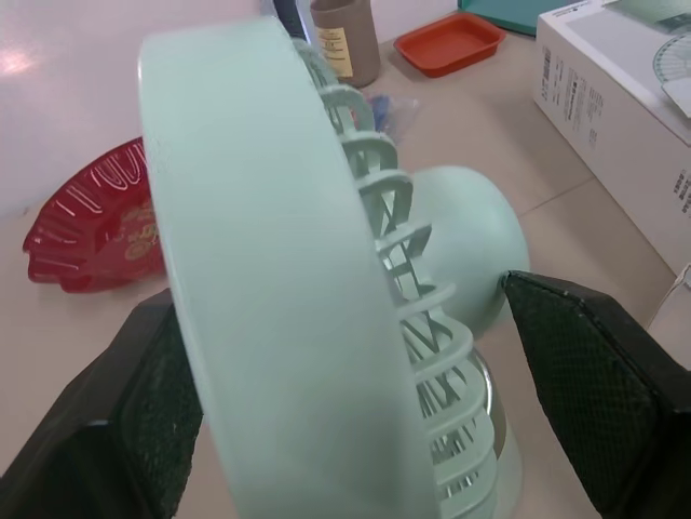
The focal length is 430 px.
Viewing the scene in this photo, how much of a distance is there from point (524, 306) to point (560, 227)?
26.3 centimetres

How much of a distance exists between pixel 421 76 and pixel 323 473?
1.713 feet

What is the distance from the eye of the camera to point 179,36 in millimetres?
78

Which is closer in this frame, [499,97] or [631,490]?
[631,490]

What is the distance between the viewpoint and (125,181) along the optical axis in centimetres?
49.1

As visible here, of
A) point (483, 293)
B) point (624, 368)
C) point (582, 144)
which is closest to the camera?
point (624, 368)

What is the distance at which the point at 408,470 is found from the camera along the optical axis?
59mm

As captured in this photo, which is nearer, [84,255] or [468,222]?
[468,222]

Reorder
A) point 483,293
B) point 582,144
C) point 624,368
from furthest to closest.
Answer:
point 582,144 → point 483,293 → point 624,368

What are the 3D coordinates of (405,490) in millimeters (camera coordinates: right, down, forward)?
(8, 33, 59)

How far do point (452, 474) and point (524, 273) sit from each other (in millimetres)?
47

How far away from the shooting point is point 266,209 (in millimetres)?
61

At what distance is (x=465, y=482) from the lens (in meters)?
0.08

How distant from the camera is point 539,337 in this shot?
0.08 metres

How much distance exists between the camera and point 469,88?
18.41 inches

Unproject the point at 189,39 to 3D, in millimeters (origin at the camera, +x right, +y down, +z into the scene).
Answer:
(-29, -39, 76)

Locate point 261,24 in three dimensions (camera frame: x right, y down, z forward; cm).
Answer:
(-1.6, -4.3, 7.8)

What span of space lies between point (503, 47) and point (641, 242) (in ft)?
1.05

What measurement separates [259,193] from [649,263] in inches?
12.29

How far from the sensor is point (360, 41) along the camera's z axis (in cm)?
49.0

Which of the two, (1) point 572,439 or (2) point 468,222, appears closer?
(1) point 572,439

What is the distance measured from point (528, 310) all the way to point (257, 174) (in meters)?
0.06

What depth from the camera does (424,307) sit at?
69 millimetres
